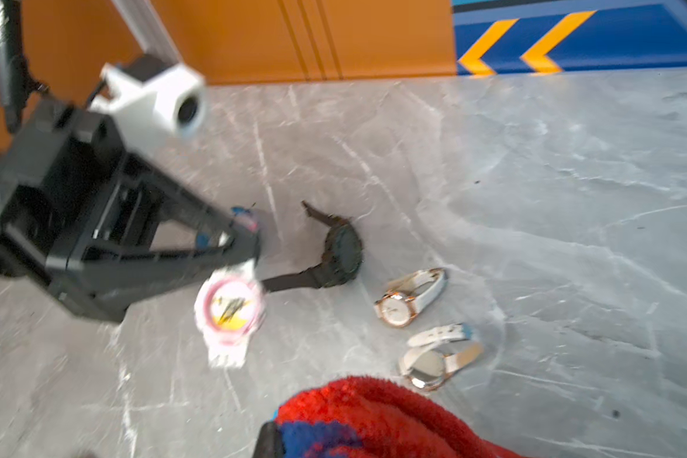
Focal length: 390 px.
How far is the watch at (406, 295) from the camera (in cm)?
35.3
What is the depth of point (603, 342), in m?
0.29
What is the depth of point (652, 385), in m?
0.26
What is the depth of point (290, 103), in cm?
67.2
